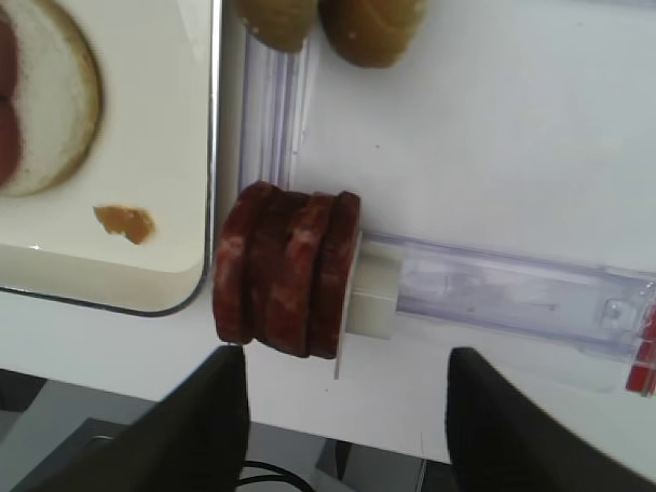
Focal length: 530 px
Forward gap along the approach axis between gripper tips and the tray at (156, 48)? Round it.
12 cm

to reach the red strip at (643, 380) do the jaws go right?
Yes

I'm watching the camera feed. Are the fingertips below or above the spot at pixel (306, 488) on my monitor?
Above

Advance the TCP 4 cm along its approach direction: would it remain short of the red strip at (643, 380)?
Yes

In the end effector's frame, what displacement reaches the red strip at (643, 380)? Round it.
12 cm right, 6 cm down and 9 cm forward

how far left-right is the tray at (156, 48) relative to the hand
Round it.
7 cm left

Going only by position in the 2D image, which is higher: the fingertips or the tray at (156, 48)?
The tray at (156, 48)

